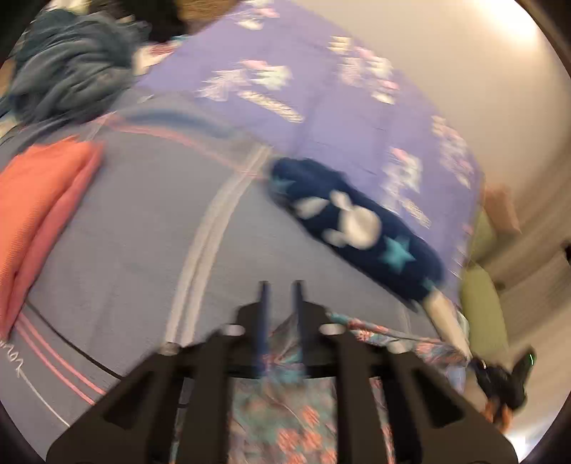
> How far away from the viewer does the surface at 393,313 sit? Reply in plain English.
The estimated depth of the surface at 393,313 from the camera is 28.5 cm.
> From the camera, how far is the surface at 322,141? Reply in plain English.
The picture puts the surface at 322,141 at a depth of 54.2 cm.
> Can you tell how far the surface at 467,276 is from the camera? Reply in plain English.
Relative to the camera, the surface at 467,276 sits at a depth of 94.1 cm.
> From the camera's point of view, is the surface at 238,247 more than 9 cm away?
Yep
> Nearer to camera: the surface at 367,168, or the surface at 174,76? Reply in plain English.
The surface at 367,168 and the surface at 174,76 differ in depth, and the closer of them is the surface at 174,76.
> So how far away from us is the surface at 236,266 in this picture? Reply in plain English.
The surface at 236,266 has a depth from the camera of 20.1 cm.
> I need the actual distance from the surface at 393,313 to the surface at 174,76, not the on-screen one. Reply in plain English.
The actual distance between the surface at 393,313 and the surface at 174,76 is close to 71.7 cm.
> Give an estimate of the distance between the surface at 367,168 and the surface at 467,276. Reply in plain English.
In the real scene, the surface at 367,168 and the surface at 467,276 are separated by 101.7 cm, point to point.
